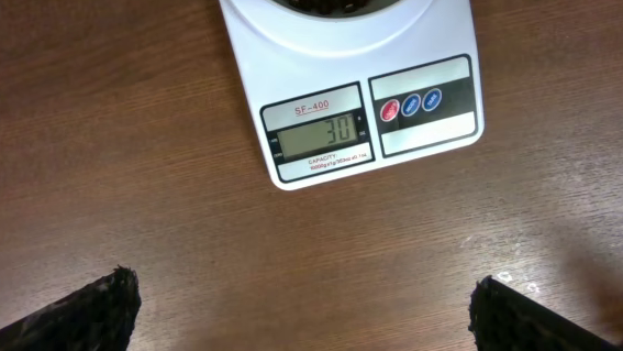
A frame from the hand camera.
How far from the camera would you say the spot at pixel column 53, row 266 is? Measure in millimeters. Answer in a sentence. The camera is separated from the spot at pixel column 53, row 266 by 278 mm.
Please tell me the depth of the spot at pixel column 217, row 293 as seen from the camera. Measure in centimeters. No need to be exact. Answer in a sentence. From the lens, the spot at pixel column 217, row 293 is about 28 cm away.
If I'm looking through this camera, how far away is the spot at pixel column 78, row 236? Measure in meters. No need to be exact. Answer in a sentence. Along the camera's viewing axis, the spot at pixel column 78, row 236 is 0.27 m out.
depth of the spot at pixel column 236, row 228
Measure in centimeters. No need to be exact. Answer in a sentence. The estimated depth of the spot at pixel column 236, row 228 from the camera is 27 cm.
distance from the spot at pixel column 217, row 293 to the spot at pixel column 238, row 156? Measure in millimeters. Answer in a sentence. The straight-line distance between the spot at pixel column 217, row 293 and the spot at pixel column 238, row 156 is 112 mm.
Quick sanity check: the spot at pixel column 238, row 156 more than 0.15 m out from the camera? Yes
